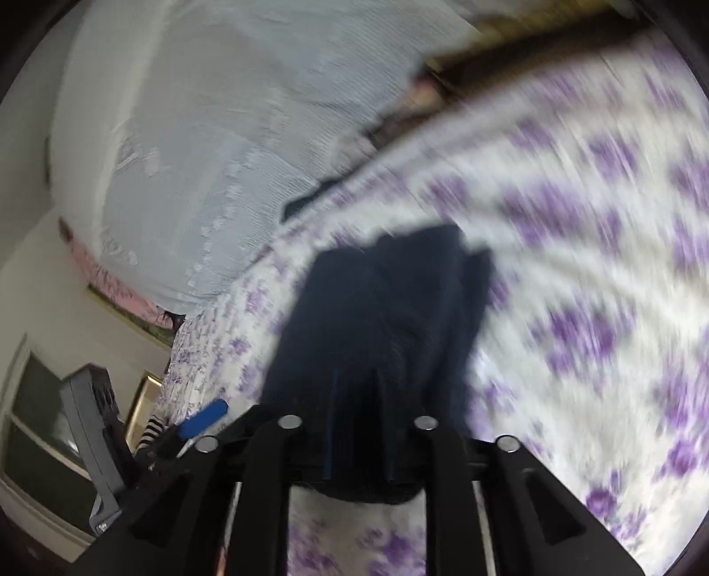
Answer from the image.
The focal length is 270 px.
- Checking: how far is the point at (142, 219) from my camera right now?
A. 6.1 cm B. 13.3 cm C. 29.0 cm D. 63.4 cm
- D. 63.4 cm
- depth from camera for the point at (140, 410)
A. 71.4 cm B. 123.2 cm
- B. 123.2 cm
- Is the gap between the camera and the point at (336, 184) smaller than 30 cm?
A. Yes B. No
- B. No
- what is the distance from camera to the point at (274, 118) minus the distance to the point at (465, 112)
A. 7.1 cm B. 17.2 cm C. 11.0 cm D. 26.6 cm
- B. 17.2 cm
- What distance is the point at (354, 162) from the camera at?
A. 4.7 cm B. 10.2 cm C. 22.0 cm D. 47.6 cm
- D. 47.6 cm
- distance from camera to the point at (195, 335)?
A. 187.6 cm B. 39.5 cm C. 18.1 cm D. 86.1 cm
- D. 86.1 cm
